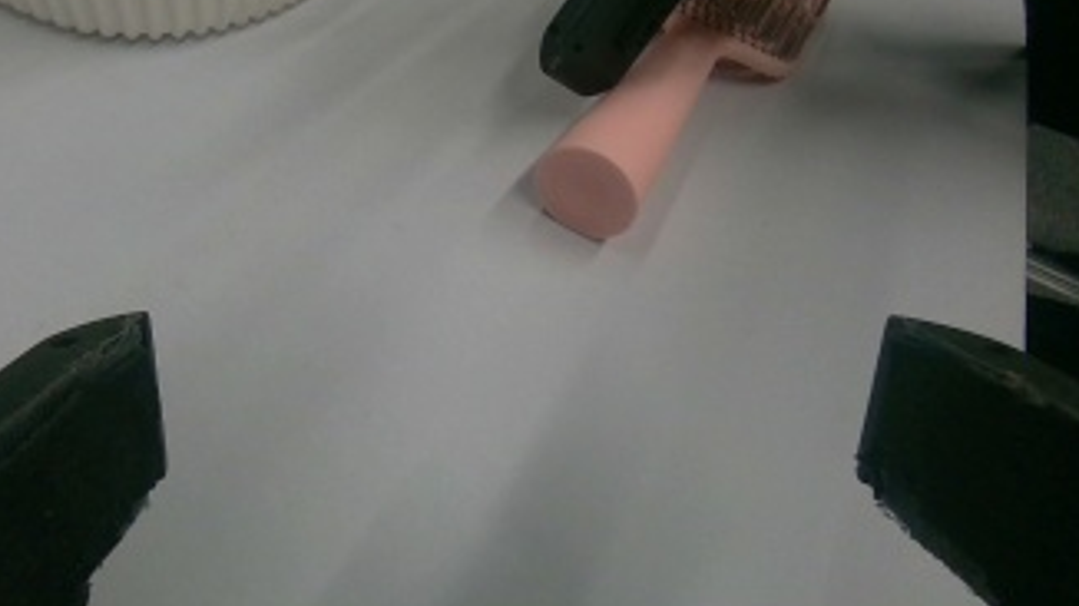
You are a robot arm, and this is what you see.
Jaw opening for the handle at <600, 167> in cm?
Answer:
To grasp the handle at <600, 167>, the gripper must open about 3 centimetres.
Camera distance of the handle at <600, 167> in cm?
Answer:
The handle at <600, 167> is at a depth of 19 centimetres.
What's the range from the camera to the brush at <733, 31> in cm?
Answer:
The distance between the lens and the brush at <733, 31> is 25 centimetres.
